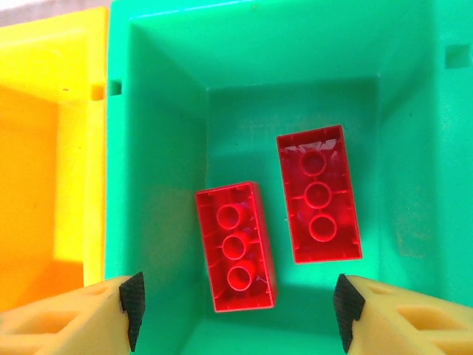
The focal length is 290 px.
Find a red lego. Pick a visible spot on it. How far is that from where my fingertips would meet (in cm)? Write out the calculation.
Where the fingertips would meet: at (238, 290), depth ≈ 9.3 cm
Red lego: at (237, 251), depth ≈ 15.5 cm
Ahead = object depth − fingertip depth = 15.5 − 9.3 = 6.2 cm
Right of the fingertips ≈ 0.0 cm
Down from the fingertips ≈ 0.2 cm
Total distance = √(ahead² + right² + down²) = √(6.2² + 0.0² + 0.2²) = 6.2 cm
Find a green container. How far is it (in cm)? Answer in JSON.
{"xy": [211, 79], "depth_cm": 16.5}
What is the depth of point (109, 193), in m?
0.111
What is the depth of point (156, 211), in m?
0.130
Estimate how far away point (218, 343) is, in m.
0.163
